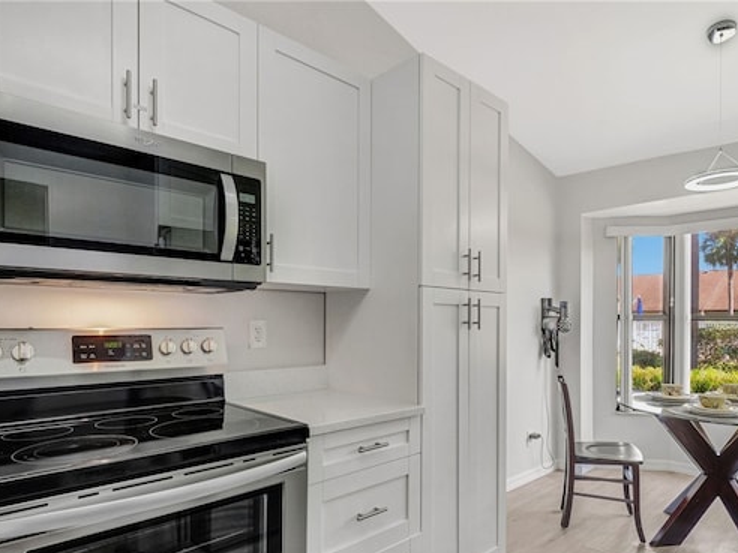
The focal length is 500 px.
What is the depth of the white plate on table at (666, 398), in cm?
291.2
